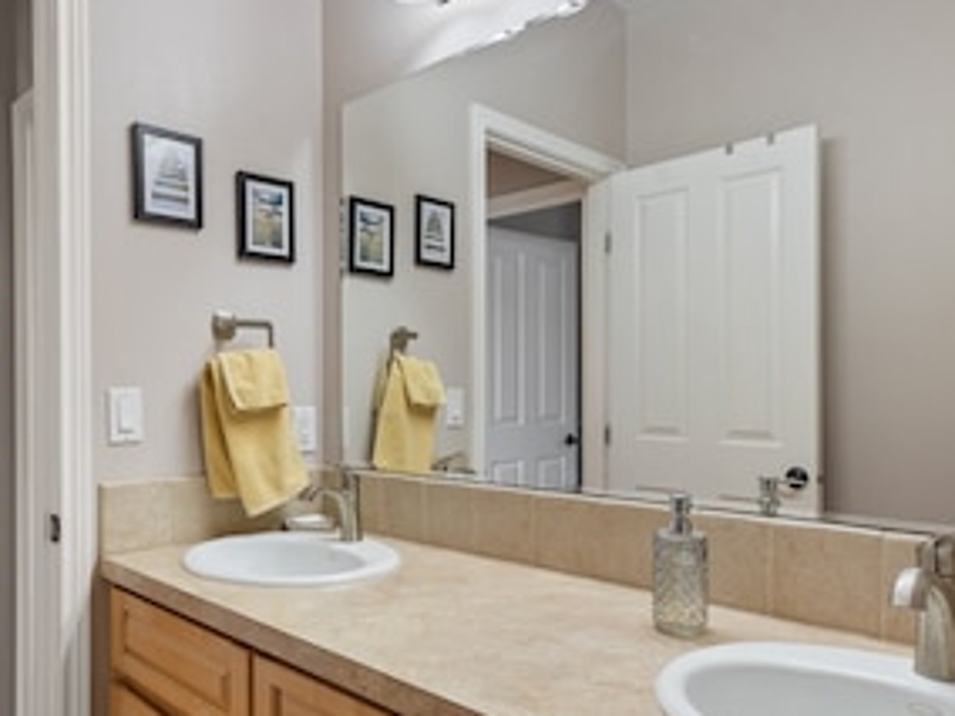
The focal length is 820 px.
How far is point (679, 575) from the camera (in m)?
1.112
